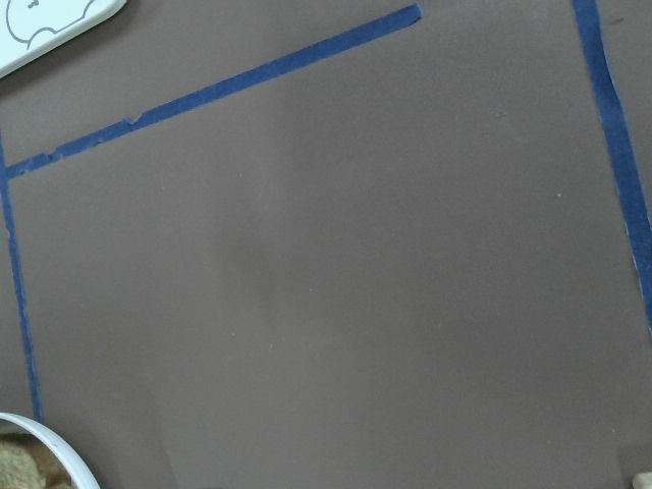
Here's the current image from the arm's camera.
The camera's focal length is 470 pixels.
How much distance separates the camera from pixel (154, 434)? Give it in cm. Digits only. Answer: 30.9
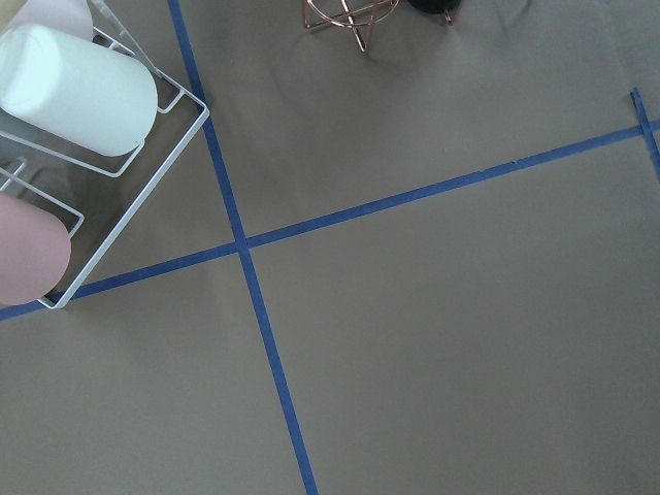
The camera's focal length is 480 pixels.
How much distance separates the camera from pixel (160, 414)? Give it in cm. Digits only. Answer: 42.9
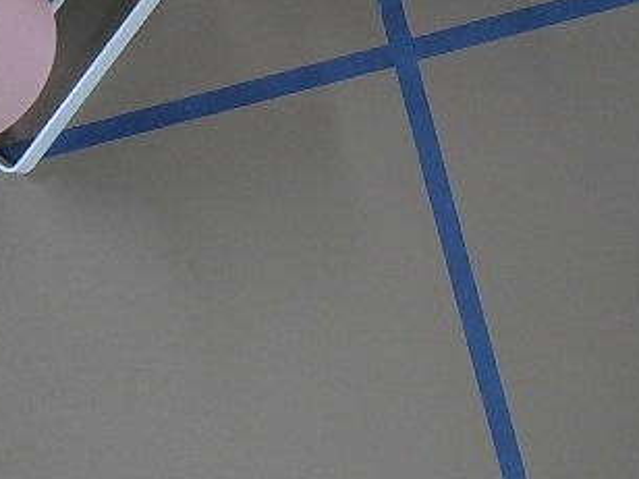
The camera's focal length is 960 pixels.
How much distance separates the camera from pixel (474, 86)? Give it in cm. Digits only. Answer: 40.9
